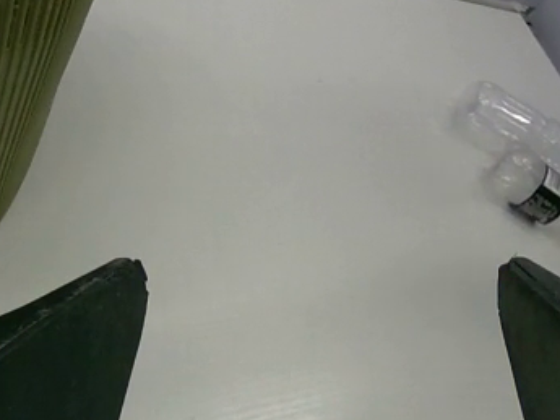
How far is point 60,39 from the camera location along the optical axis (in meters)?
0.308

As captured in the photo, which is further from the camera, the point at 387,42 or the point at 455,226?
the point at 387,42

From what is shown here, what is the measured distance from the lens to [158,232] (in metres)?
0.483

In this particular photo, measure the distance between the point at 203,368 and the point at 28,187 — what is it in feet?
0.578

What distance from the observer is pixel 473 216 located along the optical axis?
644mm

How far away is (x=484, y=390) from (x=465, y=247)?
0.145m

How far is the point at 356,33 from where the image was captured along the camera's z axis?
2.426ft

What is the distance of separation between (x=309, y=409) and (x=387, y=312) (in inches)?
4.61

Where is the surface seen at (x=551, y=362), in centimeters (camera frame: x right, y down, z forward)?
(4.7, 2.7, 10.7)

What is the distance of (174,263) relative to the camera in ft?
1.559

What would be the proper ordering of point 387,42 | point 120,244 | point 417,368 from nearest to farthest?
1. point 120,244
2. point 417,368
3. point 387,42

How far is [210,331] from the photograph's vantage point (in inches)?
17.96

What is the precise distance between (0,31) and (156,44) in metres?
0.333

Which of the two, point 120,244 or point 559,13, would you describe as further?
point 559,13

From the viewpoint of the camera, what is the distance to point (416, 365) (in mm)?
511

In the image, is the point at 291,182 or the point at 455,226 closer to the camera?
the point at 291,182

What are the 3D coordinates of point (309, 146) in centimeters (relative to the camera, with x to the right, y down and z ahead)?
(2.9, -6.0, 59.9)

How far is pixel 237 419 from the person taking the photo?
1.410 ft

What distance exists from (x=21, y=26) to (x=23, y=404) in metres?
0.211

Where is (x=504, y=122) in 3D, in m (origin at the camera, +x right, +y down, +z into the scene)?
(0.253, -0.099, 0.693)

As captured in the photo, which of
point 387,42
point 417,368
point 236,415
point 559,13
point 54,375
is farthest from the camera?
point 559,13

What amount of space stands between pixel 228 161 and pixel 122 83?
0.360ft

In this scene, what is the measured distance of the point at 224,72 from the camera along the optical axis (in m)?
0.610
